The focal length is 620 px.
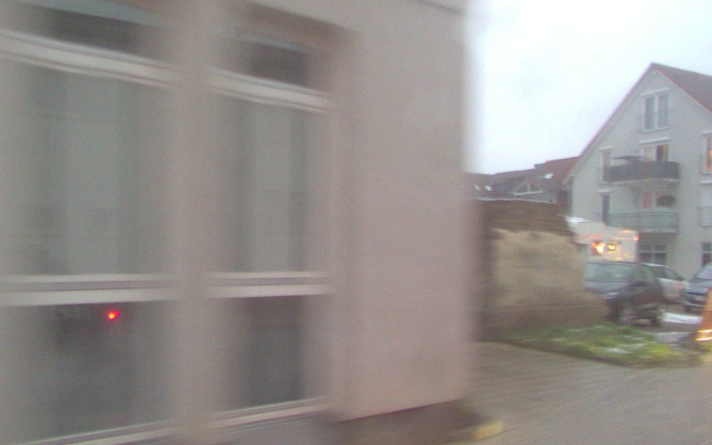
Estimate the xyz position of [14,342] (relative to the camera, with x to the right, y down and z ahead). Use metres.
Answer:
(-1.78, 0.60, 2.98)

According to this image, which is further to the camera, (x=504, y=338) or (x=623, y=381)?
(x=504, y=338)

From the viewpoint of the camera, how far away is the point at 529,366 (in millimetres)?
8766

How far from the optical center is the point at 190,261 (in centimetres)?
360

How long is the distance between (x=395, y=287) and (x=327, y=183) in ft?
2.97

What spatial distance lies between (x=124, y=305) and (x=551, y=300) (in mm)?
9621

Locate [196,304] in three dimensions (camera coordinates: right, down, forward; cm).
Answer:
(-95, 47, 359)

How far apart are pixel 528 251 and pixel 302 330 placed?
768 cm

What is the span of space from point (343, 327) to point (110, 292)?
169 centimetres

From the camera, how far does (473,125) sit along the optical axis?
17.3 ft

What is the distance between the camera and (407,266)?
478 cm

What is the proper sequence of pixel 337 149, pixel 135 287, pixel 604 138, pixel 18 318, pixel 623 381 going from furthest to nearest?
pixel 604 138 → pixel 623 381 → pixel 337 149 → pixel 135 287 → pixel 18 318

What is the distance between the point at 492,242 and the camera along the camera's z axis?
11234 mm

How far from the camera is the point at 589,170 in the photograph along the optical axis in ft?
143

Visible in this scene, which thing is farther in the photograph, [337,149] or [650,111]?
[650,111]

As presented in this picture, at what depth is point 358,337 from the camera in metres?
4.40

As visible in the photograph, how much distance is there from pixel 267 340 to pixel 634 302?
38.6 ft

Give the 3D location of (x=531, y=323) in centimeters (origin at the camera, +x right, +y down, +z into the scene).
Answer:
(304, 173, 1142)

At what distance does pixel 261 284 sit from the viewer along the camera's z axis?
13.6 feet

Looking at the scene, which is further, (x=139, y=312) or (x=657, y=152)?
(x=657, y=152)

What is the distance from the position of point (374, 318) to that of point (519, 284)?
7400mm

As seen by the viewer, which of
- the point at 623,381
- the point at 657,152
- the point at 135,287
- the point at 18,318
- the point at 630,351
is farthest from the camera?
the point at 657,152

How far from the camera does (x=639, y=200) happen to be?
134ft
